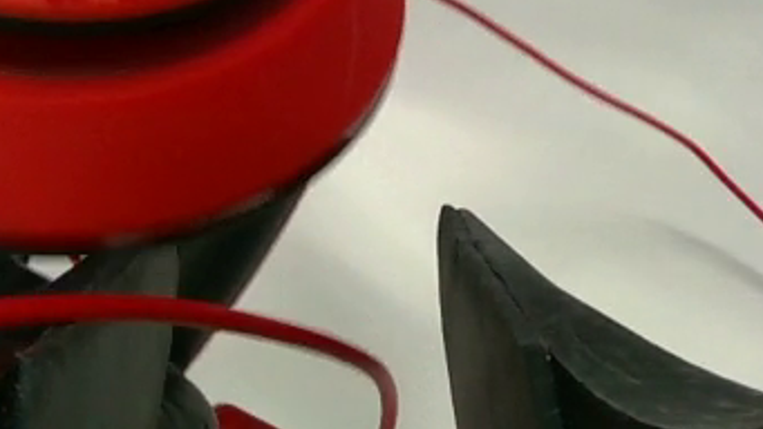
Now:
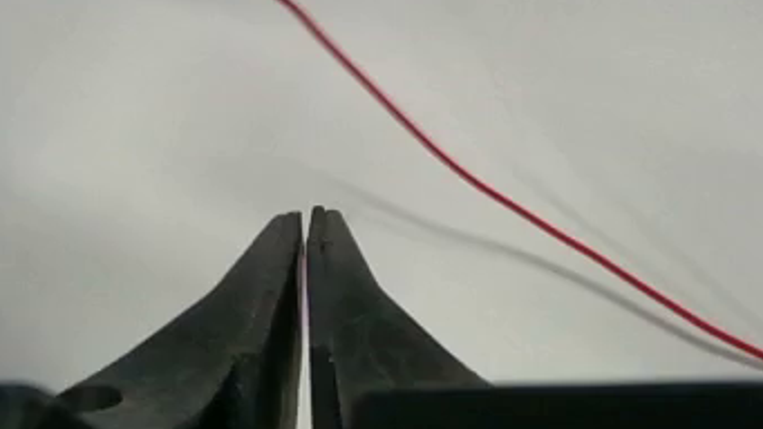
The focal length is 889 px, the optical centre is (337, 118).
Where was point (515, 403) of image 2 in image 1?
on the gripper
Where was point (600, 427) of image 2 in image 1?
on the gripper
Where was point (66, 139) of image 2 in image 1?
hidden
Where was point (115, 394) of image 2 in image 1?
on the gripper
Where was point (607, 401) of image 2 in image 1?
on the gripper
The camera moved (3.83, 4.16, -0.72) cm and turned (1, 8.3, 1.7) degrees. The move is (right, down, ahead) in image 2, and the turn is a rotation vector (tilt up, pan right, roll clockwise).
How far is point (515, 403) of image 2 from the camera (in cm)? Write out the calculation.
In image 1: it moves with the camera, so can't triangulate
Depth: about 3.3 cm
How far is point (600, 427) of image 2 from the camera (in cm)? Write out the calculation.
In image 1: it moves with the camera, so can't triangulate
Depth: about 3.2 cm
